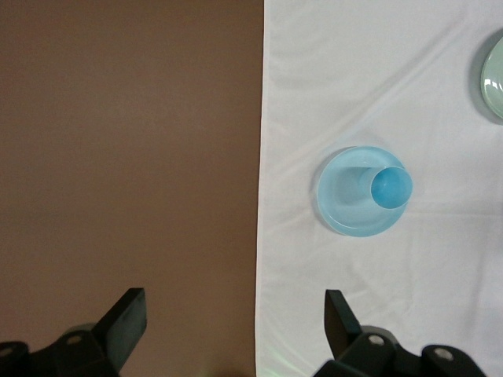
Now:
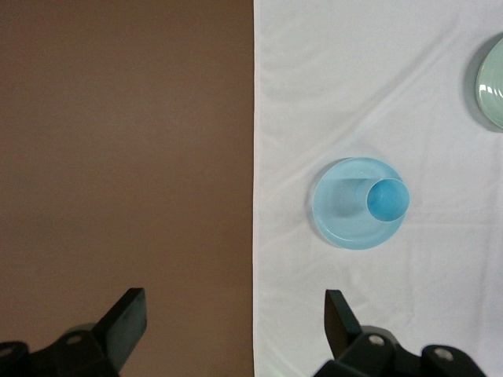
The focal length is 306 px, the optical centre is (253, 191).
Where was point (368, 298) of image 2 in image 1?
[368, 284]
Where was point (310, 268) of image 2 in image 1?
[313, 254]
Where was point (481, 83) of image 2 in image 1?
[486, 77]
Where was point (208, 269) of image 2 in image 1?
[213, 253]
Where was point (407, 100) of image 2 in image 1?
[413, 90]
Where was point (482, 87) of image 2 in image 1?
[487, 81]
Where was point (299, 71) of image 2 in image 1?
[308, 60]
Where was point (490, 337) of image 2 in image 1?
[485, 324]
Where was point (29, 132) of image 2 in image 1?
[39, 114]
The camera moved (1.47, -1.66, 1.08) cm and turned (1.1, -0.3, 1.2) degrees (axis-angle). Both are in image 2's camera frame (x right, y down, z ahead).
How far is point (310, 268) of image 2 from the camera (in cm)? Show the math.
Same point in image 1: (313, 254)
Lens distortion: small
Without the rotation = (313, 254) rotated by (-1.1, 0.3, -1.2) degrees = (316, 259)
Parallax in y = 259 - 268 = -9 px, too small to triangulate
Estimated depth: about 62.7 cm
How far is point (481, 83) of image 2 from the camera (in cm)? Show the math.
Same point in image 1: (486, 77)
Lens distortion: small
Without the rotation = (486, 77) rotated by (-1.1, 0.3, -1.2) degrees = (485, 78)
Parallax in y = 78 - 83 = -5 px, too small to triangulate
Estimated depth: about 56.4 cm
